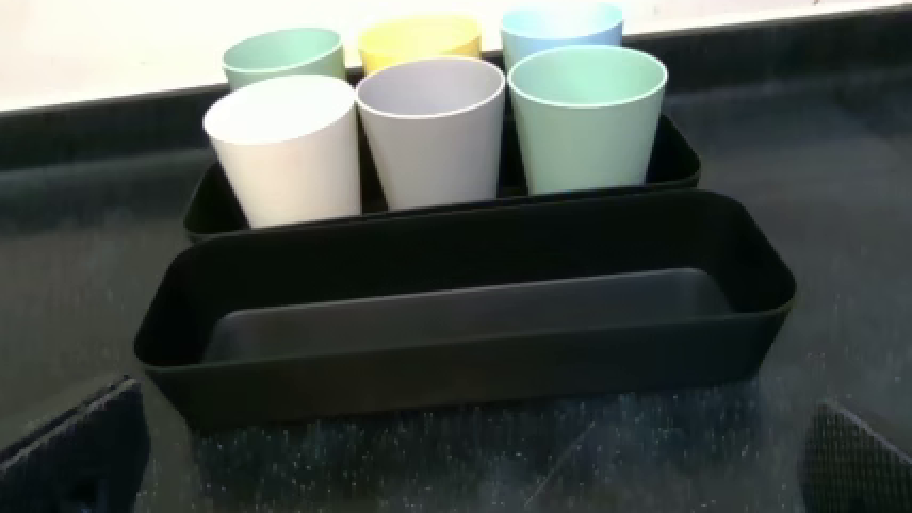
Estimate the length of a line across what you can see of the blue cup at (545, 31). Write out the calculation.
Actual span: about 7.3 cm
Endpoints: (503, 42), (623, 12)
Apparent span = sqrt((623 - 503)^2 + (42 - 12)^2) = 124 px
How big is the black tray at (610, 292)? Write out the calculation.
Actual span: about 26.1 cm
Endpoints: (138, 336), (792, 278)
Apparent span = sqrt((792 - 138)^2 + (336 - 278)^2) = 657 px
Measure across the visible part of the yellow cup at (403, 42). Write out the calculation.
Actual span: about 7.4 cm
Endpoints: (359, 50), (479, 31)
Apparent span = sqrt((479 - 359)^2 + (50 - 31)^2) = 121 px
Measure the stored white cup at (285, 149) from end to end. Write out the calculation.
Actual span: about 6.4 cm
Endpoints: (220, 158), (356, 141)
Apparent span = sqrt((356 - 220)^2 + (158 - 141)^2) = 137 px
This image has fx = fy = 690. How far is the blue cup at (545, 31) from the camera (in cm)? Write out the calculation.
Distance from the camera = focal length * actual span / apparent span = 690 * 7.3 / 124 = 40.6 cm
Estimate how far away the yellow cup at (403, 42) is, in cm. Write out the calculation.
Distance from the camera = focal length * actual span / apparent span = 690 * 7.4 / 121 = 42.2 cm
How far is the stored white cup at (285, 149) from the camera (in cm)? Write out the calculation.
Distance from the camera = focal length * actual span / apparent span = 690 * 6.4 / 137 = 32.2 cm
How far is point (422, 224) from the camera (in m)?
0.328
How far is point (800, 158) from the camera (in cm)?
41.1
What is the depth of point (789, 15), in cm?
47.3
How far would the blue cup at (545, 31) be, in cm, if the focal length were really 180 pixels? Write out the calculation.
Distance from the camera = focal length * actual span / apparent span = 180 * 7.3 / 124 = 10.6 cm
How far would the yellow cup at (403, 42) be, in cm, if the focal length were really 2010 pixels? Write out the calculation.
Distance from the camera = focal length * actual span / apparent span = 2010 * 7.4 / 121 = 122.9 cm
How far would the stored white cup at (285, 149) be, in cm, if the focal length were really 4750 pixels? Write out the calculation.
Distance from the camera = focal length * actual span / apparent span = 4750 * 6.4 / 137 = 221.9 cm
